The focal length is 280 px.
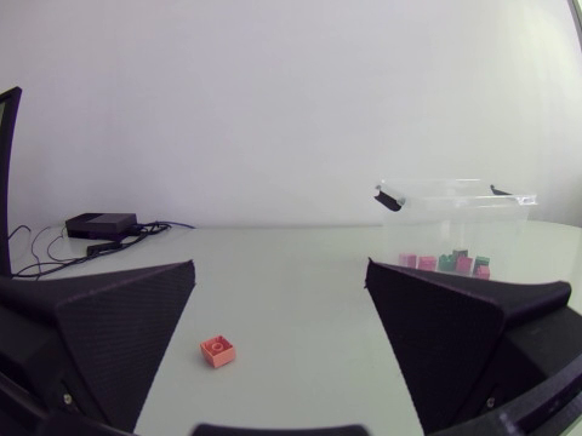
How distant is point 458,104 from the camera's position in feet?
2.327

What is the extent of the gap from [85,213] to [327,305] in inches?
34.83

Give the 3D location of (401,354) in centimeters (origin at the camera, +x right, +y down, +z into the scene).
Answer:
(3.9, 4.8, 8.3)

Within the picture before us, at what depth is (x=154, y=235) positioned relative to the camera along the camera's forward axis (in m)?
0.744

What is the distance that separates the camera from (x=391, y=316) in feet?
0.304

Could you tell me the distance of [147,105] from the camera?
728 millimetres

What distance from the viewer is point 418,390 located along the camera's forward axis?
70 millimetres

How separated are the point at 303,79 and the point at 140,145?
0.551 metres

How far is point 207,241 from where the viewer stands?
2.331 ft

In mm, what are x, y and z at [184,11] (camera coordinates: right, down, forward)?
(-333, -650, 640)

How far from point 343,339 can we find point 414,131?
65.4 centimetres

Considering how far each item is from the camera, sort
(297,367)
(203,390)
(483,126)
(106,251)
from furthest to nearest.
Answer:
1. (483,126)
2. (106,251)
3. (297,367)
4. (203,390)

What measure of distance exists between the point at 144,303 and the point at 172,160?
79.7 centimetres

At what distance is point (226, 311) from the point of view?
0.405 m

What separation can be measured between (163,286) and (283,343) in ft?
0.951

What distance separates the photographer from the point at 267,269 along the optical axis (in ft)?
1.803

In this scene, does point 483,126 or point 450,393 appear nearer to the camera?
point 450,393

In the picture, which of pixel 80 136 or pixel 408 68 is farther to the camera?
pixel 80 136

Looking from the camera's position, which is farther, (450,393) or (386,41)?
(386,41)

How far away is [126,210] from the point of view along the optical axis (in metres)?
0.823

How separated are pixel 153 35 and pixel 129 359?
953 mm

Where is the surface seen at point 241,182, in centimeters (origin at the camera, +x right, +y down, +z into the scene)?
(-14.4, -10.4, 79.1)

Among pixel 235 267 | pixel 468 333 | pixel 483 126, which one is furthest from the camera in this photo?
pixel 483 126
